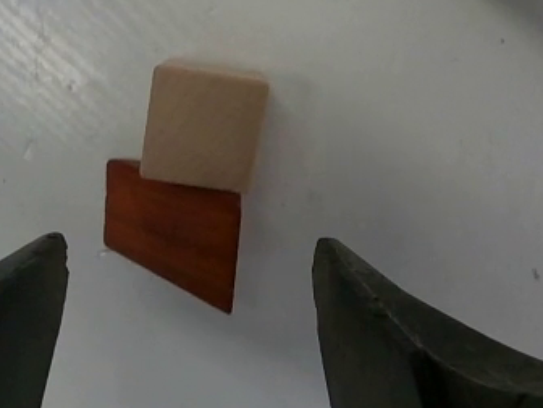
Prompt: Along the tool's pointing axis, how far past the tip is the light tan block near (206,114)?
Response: About 3.6cm.

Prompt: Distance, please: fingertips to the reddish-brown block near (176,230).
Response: About 2.7cm.

